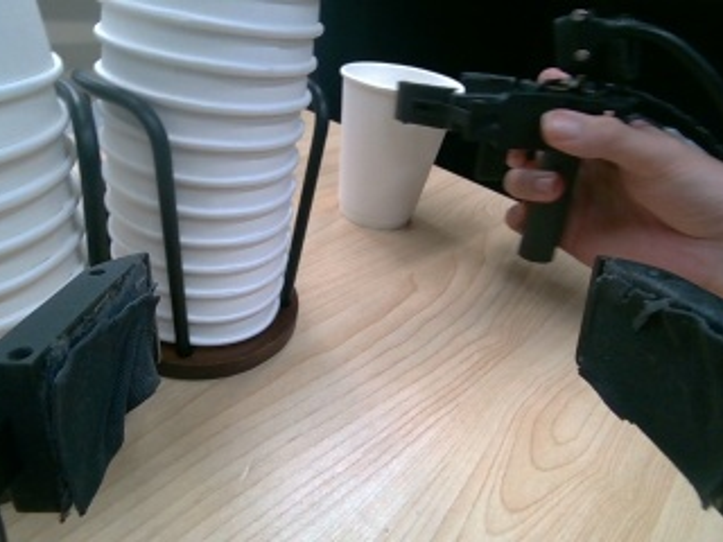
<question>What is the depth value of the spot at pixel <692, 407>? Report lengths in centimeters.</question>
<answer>7.8 cm.</answer>
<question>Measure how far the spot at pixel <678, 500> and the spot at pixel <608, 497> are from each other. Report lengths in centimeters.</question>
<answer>3.4 cm.</answer>
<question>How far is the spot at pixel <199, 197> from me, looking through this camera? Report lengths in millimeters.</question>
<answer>189 mm.</answer>
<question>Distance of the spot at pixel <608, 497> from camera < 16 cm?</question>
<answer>Nope.</answer>
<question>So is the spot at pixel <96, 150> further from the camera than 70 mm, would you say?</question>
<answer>Yep.</answer>
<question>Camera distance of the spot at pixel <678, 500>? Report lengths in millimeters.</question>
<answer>228 mm.</answer>
